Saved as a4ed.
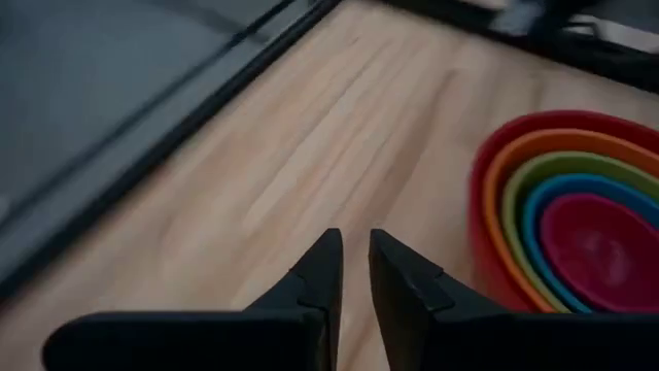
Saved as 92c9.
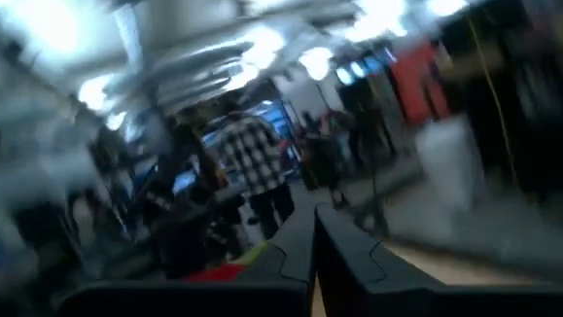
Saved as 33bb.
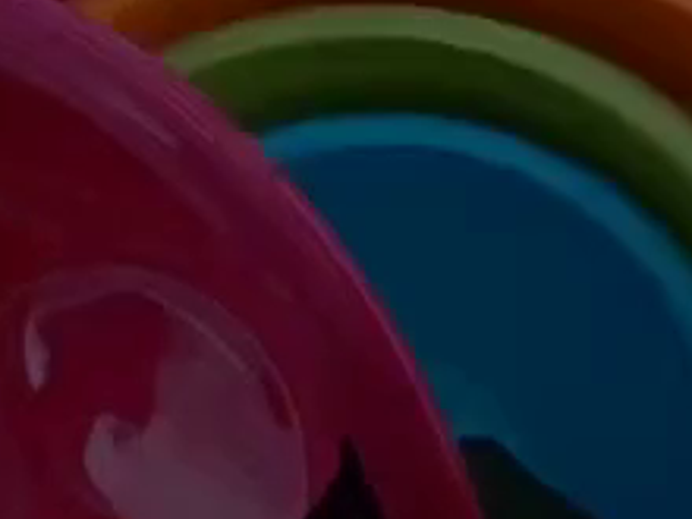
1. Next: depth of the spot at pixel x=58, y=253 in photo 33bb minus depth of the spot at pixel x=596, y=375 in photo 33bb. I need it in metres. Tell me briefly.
Looks like -0.067 metres.
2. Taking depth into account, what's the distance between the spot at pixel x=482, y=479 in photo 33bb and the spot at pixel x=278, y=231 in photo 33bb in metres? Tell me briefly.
They're about 0.030 metres apart.
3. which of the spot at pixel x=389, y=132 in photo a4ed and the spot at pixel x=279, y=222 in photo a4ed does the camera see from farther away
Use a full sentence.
That would be the spot at pixel x=389, y=132 in photo a4ed.
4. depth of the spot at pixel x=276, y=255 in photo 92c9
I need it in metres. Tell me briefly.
I'd say 0.068 metres.
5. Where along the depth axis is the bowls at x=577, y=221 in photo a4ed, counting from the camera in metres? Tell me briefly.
It's 0.327 metres away.
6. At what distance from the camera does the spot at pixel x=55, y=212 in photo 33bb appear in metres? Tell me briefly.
0.117 metres.
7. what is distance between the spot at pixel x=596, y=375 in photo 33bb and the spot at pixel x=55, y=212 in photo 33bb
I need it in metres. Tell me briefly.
I get 0.110 metres.
